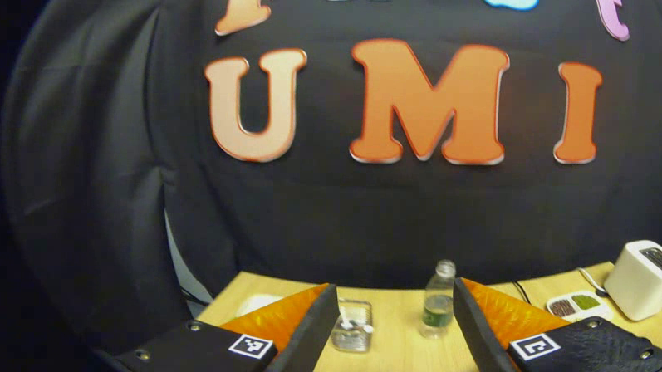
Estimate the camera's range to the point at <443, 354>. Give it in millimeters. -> approximately 342 millimeters
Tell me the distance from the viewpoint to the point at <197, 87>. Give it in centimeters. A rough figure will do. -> approximately 56 centimeters
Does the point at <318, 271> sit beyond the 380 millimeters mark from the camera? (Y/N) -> Y
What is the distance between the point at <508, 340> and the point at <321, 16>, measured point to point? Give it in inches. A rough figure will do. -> approximately 23 inches
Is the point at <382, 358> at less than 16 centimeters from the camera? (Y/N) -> N
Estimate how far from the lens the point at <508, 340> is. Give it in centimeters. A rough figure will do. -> approximately 7 centimeters
